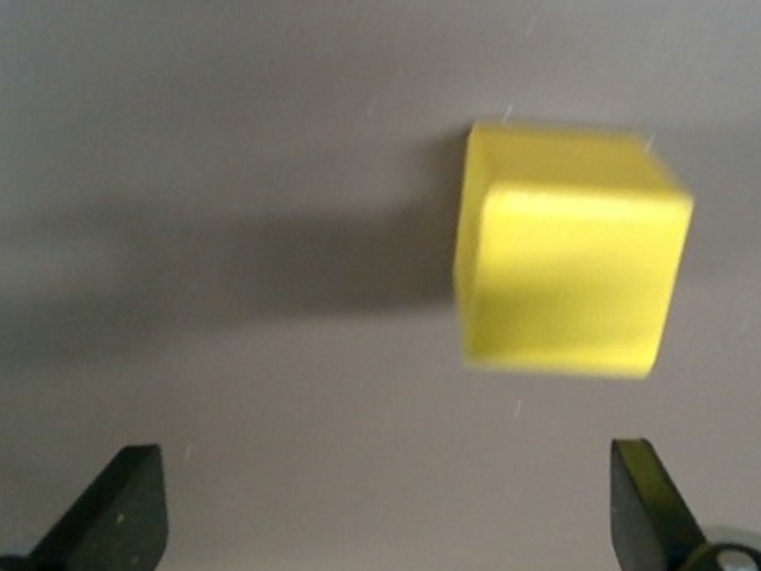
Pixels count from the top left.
jaw tips to the block near (575, 220) forward along the gripper's axis ... 26mm
planar fingertip move to the block near (575, 220) ... right 44mm and up 47mm
